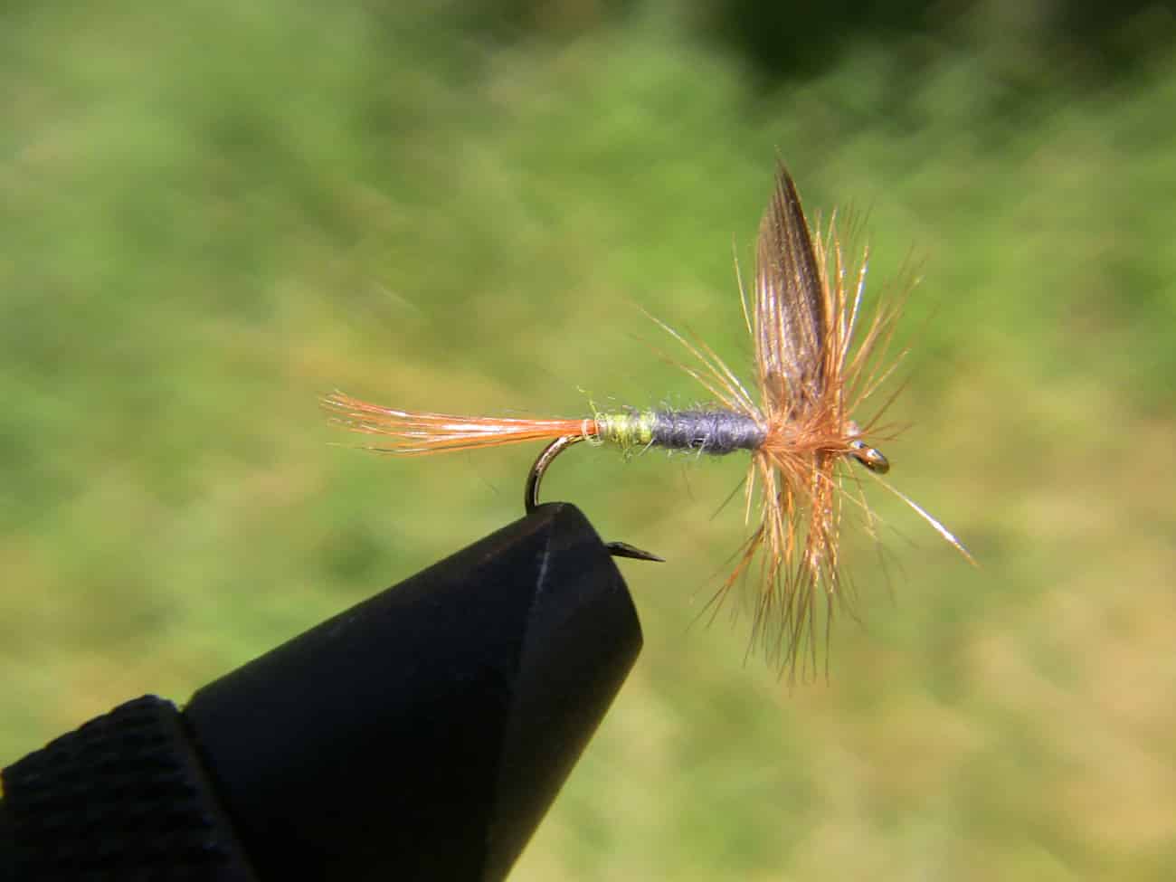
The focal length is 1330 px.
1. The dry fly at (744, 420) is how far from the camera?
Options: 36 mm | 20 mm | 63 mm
36 mm
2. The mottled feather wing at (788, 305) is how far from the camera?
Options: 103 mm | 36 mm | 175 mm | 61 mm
36 mm
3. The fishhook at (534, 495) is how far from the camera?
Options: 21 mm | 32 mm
32 mm
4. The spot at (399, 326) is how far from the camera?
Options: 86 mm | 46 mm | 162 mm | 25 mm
46 mm
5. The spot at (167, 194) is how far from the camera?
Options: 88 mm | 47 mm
47 mm
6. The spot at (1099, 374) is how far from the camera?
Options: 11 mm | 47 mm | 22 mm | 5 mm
47 mm
